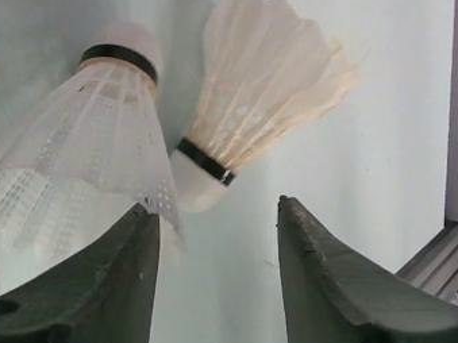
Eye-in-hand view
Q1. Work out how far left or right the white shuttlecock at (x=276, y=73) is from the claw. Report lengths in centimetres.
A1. 2 centimetres to the right.

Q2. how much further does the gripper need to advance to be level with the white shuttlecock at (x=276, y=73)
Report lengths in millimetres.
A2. 65 millimetres.

